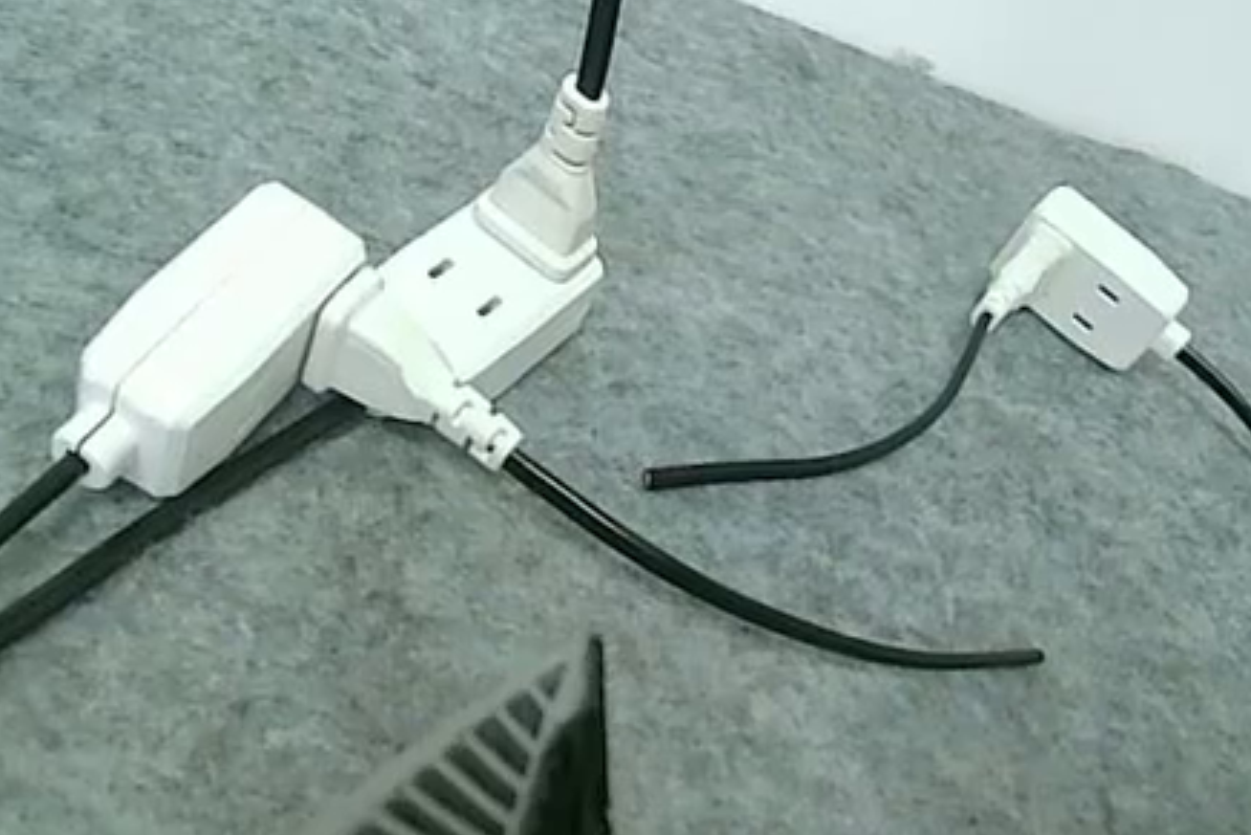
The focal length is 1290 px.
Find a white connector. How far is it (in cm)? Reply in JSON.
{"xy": [1071, 268], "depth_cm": 36.1}
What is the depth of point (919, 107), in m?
0.433
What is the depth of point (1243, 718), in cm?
29.8
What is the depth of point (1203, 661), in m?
0.305
